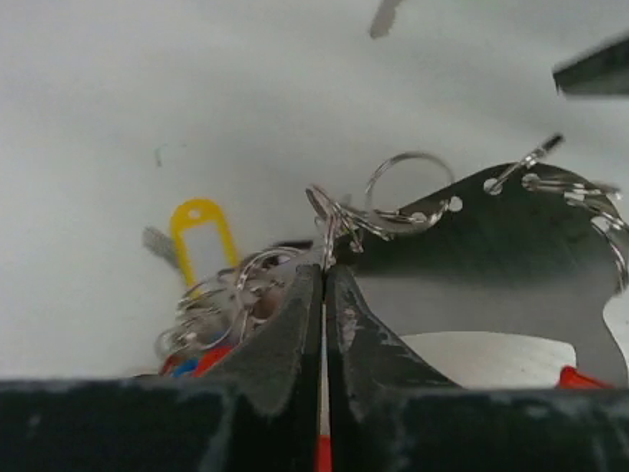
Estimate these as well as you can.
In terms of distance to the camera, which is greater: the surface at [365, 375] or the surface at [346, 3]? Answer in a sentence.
For the surface at [365, 375] versus the surface at [346, 3], the deeper object is the surface at [346, 3].

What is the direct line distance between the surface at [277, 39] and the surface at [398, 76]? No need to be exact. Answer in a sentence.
The distance from the surface at [277, 39] to the surface at [398, 76] is 2 in.

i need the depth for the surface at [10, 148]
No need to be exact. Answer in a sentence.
From the viewpoint of this photo, the surface at [10, 148] is 10 in away.

